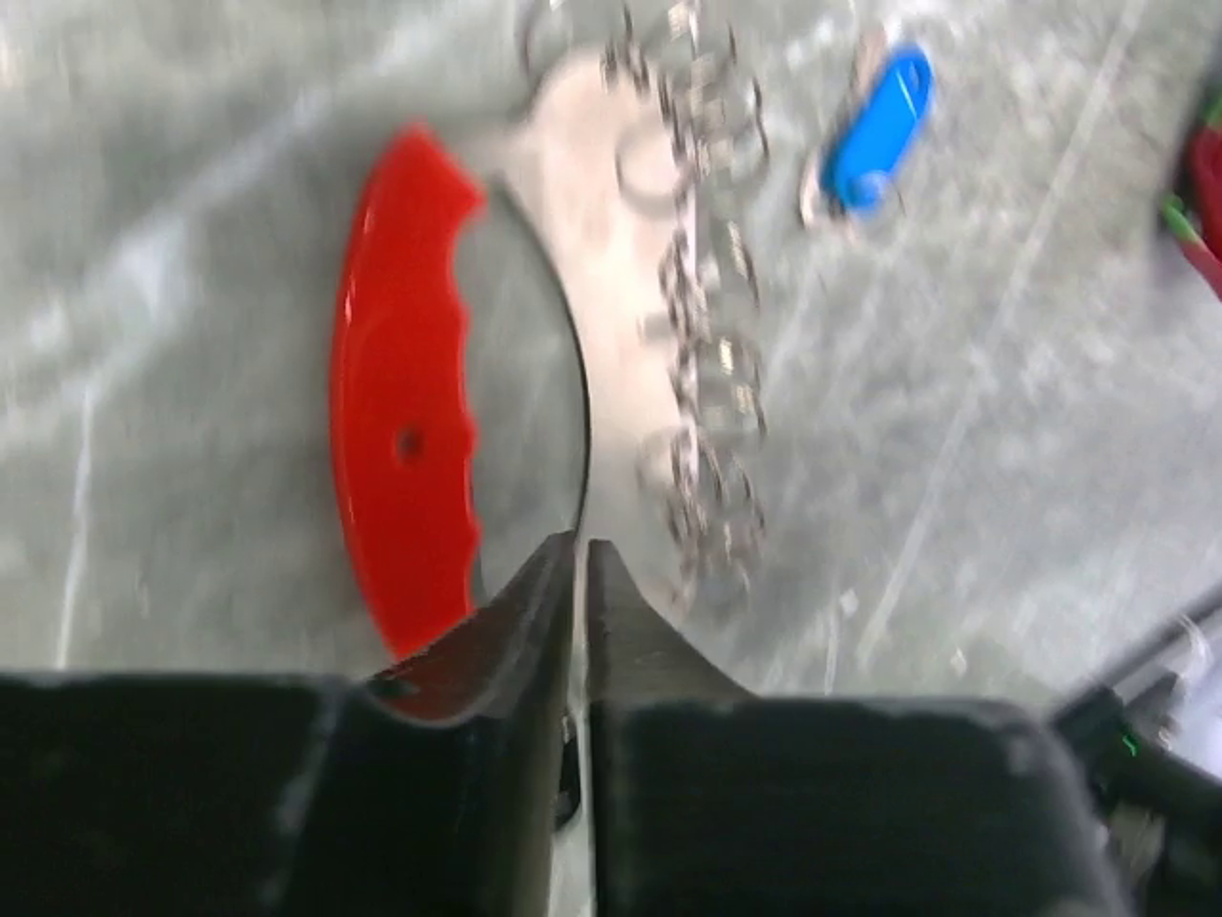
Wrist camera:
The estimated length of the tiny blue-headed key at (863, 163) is 0.049 meters.
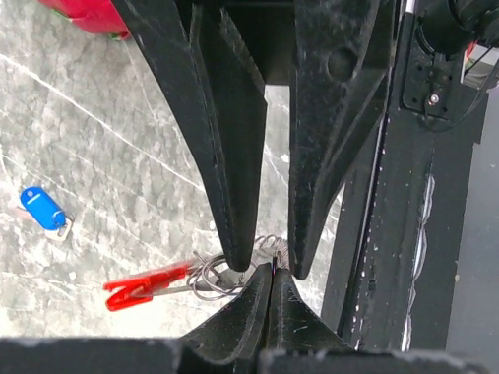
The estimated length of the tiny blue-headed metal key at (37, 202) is 0.049 meters.
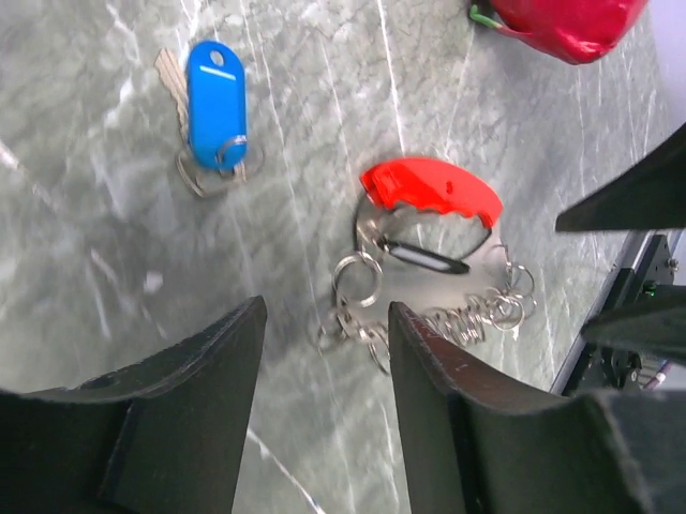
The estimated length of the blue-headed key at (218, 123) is 0.049 meters.
